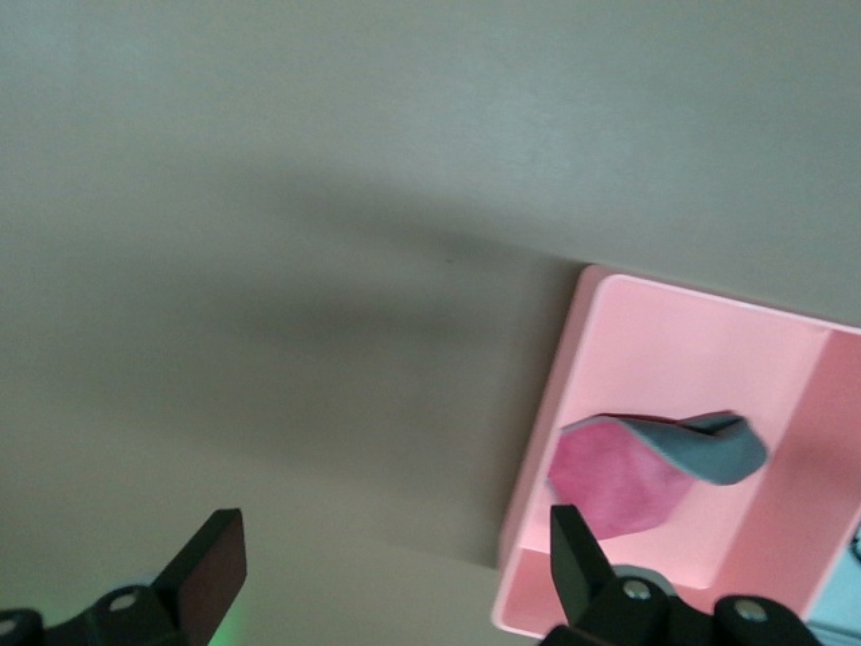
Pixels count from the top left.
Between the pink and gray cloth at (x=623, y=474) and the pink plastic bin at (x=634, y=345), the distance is 11.7 centimeters.
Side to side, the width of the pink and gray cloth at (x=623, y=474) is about 9.4 centimeters.
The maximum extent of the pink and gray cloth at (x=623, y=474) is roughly 19.6 centimeters.
